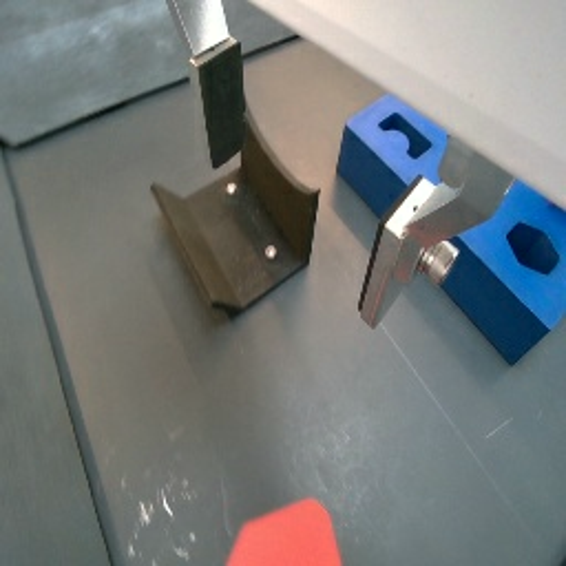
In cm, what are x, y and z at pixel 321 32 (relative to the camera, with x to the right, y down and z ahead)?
(1.1, -4.4, 8.1)

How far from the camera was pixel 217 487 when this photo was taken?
0.250 meters

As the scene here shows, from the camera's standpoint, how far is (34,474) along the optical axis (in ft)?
0.720

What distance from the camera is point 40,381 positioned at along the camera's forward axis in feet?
0.845

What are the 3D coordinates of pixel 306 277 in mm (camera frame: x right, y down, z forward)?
(28, -4, 332)

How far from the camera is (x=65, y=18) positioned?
399mm

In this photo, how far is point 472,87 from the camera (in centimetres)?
6.0

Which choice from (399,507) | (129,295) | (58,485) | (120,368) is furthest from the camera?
(129,295)

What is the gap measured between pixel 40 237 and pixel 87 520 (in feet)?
0.723

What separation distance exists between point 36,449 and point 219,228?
0.200 meters

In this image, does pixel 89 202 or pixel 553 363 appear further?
pixel 89 202

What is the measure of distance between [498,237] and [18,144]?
50.5cm

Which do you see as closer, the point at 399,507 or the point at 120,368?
the point at 399,507

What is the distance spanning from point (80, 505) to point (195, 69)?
0.718ft

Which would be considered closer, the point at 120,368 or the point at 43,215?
the point at 120,368

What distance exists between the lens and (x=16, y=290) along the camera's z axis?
0.290 m

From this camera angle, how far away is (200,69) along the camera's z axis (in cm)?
14.0

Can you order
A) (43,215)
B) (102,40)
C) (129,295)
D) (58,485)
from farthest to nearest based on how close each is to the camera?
(102,40)
(43,215)
(129,295)
(58,485)

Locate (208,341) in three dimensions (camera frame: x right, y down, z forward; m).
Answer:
(-0.059, 0.038, 0.300)

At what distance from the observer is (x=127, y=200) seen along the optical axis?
0.367 meters

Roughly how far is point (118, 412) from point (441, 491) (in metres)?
0.251

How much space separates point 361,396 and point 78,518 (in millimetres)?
212

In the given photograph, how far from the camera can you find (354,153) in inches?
14.22
